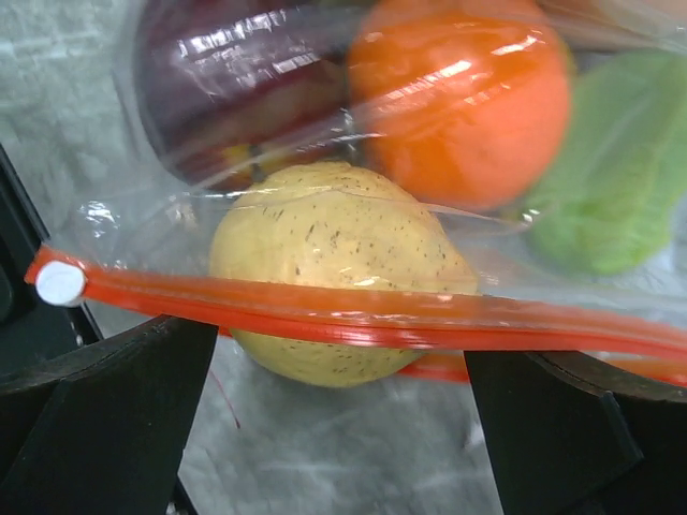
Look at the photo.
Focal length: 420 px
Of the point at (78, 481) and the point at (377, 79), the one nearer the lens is the point at (78, 481).
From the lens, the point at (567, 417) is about 8cm away.
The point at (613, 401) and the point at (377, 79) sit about 12cm from each other.
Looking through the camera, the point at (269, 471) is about 17cm away.
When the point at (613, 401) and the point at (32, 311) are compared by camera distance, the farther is the point at (32, 311).
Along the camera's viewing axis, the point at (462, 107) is 14cm out.
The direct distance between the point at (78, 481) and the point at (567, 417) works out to 9cm.
